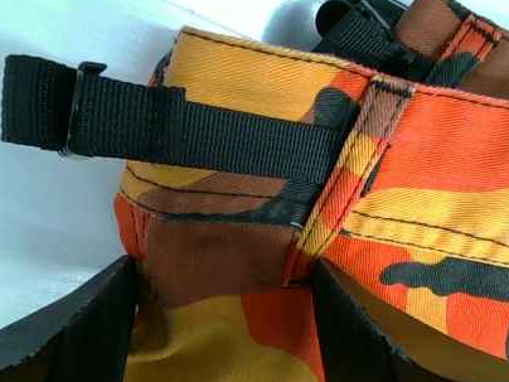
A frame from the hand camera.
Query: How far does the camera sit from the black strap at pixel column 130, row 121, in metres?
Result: Estimated at 0.11 m.
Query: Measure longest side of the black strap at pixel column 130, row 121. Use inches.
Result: I make the black strap at pixel column 130, row 121 about 3 in.
